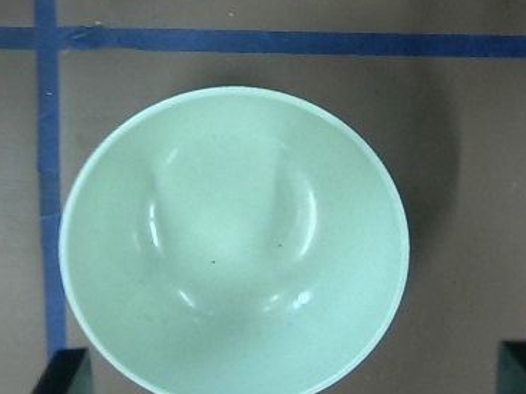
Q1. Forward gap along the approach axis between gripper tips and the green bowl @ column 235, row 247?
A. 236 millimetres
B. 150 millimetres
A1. B

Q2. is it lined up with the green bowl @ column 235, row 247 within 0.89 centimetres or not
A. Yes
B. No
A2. B

